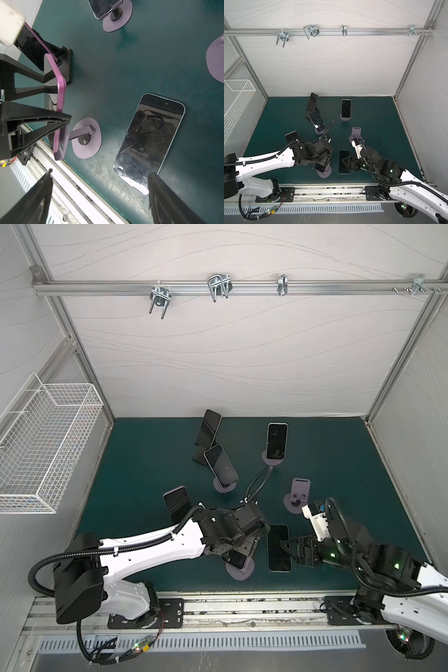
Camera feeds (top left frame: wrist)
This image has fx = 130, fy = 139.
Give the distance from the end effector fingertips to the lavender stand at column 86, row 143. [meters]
about 0.186 meters
